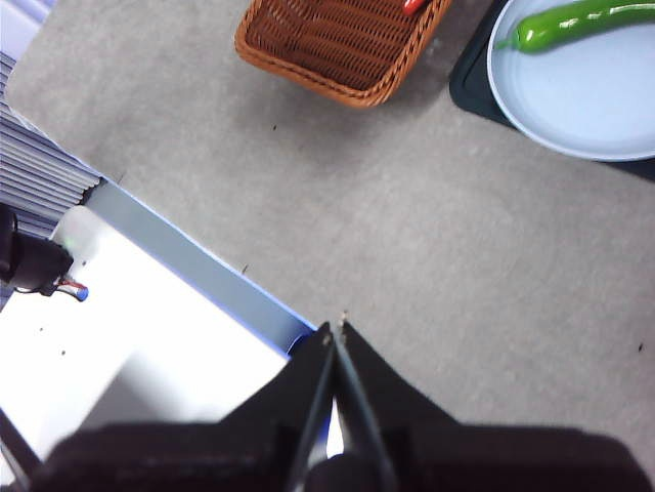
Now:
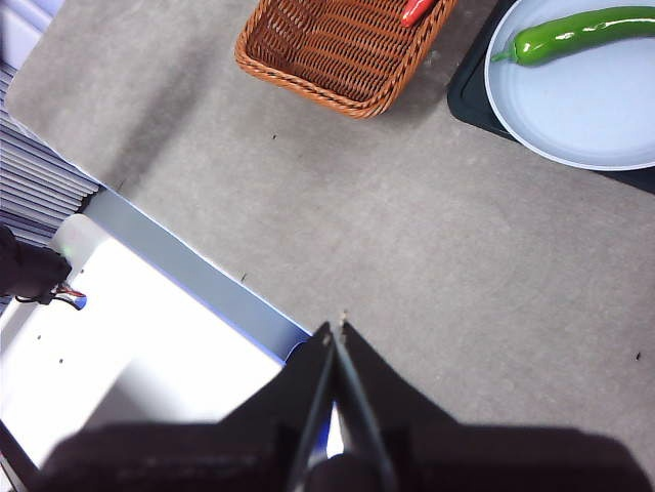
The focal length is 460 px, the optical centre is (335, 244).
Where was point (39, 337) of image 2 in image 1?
[41, 329]
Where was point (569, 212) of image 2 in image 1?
[572, 203]
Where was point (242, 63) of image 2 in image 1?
[241, 52]
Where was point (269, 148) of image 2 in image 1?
[269, 139]
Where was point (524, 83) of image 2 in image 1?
[526, 72]
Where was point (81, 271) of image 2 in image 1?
[83, 263]
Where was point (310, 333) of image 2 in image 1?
[312, 326]
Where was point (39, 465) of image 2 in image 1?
[42, 456]
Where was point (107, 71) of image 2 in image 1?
[107, 62]
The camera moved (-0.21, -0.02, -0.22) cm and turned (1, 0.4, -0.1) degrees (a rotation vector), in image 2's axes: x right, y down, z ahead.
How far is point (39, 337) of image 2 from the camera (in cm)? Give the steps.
Match in image 1: (41, 329)
Lens distortion: small
With the camera's turn undone = (41, 329) rotated by (-1, -0.4, 0.1) degrees = (35, 337)
Disparity in x = 35 - 39 = -4 px, too small to triangulate
Depth by eye ≈ 55.2 cm
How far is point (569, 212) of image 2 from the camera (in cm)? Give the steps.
Match in image 1: (572, 203)
Lens distortion: small
With the camera's turn undone = (572, 203) rotated by (-1, -0.4, 0.1) degrees = (568, 212)
Disparity in x = 568 - 569 = -1 px, too small to triangulate
Depth by eye ≈ 37.9 cm
